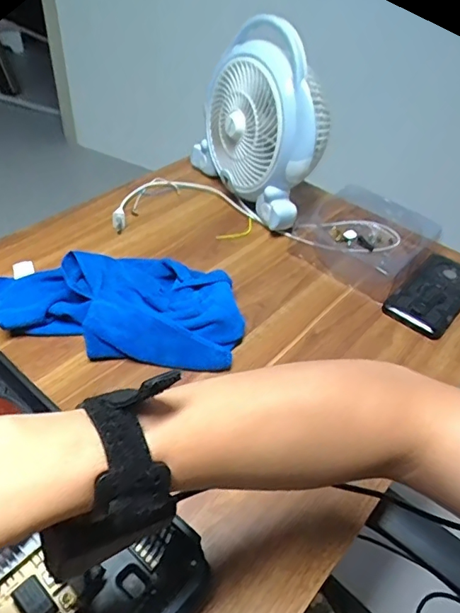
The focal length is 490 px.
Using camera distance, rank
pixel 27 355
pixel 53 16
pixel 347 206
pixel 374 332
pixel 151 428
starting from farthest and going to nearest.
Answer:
1. pixel 53 16
2. pixel 347 206
3. pixel 374 332
4. pixel 27 355
5. pixel 151 428

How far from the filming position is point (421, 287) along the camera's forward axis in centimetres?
66.6

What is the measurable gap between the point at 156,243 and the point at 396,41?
1.434 ft

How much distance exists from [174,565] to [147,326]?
10.12 inches

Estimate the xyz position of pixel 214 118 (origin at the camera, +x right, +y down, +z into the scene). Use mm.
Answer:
(-26, -317, 824)

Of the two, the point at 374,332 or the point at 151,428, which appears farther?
the point at 374,332

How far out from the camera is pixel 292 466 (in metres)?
0.263

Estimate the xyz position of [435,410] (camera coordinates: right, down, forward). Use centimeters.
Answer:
(12.0, 6.0, 28.4)

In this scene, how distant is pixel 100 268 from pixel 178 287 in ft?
0.346

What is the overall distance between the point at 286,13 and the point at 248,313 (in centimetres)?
78.3

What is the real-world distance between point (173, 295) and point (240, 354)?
0.359 ft

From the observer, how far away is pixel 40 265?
0.668m

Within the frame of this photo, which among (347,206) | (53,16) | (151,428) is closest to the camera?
(151,428)

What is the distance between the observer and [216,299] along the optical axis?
58.9cm

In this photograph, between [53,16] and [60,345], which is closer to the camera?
[60,345]

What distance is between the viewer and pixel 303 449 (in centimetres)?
26.1

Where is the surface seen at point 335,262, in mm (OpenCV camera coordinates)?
(153, -64, 706)

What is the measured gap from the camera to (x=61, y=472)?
21.1cm

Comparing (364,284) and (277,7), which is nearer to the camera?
(364,284)

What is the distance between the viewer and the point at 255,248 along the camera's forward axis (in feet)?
2.408

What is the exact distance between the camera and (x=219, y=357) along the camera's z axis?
1.808 feet

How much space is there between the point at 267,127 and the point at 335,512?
1.782 ft

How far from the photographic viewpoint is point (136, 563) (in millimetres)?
385
